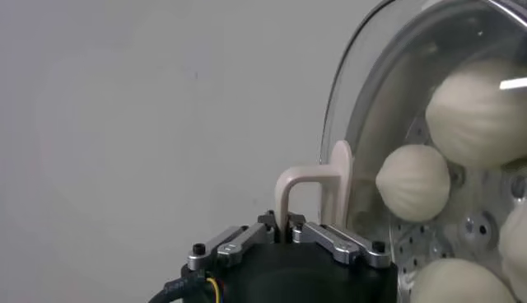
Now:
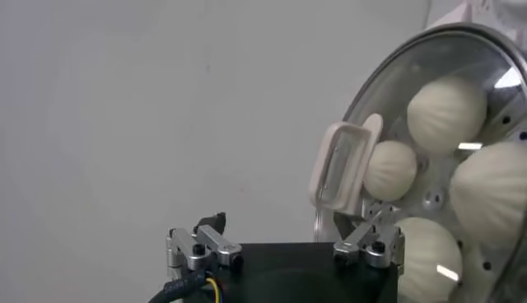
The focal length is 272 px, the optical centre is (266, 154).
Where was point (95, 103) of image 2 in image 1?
[90, 136]
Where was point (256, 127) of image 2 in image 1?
[260, 131]
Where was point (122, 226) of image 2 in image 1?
[141, 255]
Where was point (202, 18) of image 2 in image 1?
[181, 21]
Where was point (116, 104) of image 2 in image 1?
[111, 134]
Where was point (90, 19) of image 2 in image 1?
[66, 49]
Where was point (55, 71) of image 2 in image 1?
[45, 111]
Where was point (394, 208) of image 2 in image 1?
[426, 227]
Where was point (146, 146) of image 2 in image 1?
[149, 172]
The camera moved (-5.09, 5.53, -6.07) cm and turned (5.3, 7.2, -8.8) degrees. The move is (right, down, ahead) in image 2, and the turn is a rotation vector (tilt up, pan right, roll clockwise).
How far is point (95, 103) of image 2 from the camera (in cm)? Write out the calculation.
In image 1: (90, 136)
Lens distortion: small
Corrected for the turn = (90, 136) rotated by (-5.3, -7.2, 8.8) degrees = (42, 129)
Shift in x = 42 - 95 = -53 px
Pixels from centre = 42 - 266 = -224 px
Depth = (focal length · move right - pixels from centre · move ahead) / shift = (272 · (-5.09) - (-224) · (-6.07)) / (-53) = (-1384.48 - 1359.68) / (-53) = -2744.16 / (-53) = 51.8 cm
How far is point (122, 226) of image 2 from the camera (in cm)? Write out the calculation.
In image 1: (141, 255)
Lens distortion: small
Corrected for the turn = (141, 255) rotated by (-5.3, -7.2, 8.8) degrees = (73, 268)
Shift in x = 73 - 122 = -49 px
Pixels from centre = 73 - 266 = -193 px
Depth = (focal length · move right - pixels from centre · move ahead) / shift = (272 · (-5.09) - (-193) · (-6.07)) / (-49) = (-1384.48 - 1171.51) / (-49) = -2555.99 / (-49) = 52.2 cm
